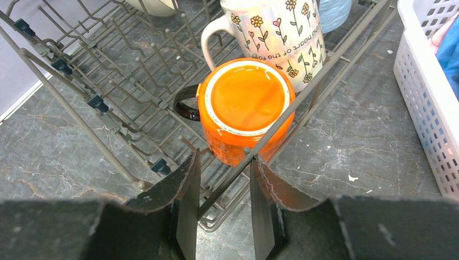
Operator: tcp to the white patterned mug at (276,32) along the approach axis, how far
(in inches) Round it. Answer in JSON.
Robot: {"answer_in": 5}
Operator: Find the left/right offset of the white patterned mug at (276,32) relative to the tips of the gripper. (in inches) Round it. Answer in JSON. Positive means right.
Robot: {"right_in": 2}
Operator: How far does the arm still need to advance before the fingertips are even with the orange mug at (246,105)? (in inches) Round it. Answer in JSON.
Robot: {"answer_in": 2}
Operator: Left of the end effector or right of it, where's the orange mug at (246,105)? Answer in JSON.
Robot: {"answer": "right"}
